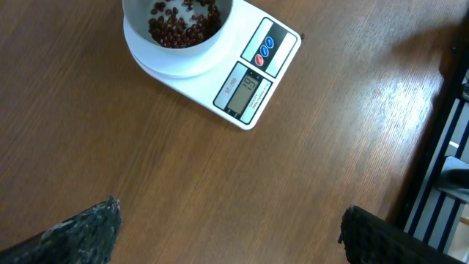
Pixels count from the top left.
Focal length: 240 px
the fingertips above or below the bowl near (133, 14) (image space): Below.
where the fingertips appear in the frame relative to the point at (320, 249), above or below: Above.
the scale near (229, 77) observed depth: 31.2 cm.
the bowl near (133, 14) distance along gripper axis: 22.5 cm.
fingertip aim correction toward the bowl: Left 11.4 cm and up 7.5 cm.
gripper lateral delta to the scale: Left 0.8 cm.
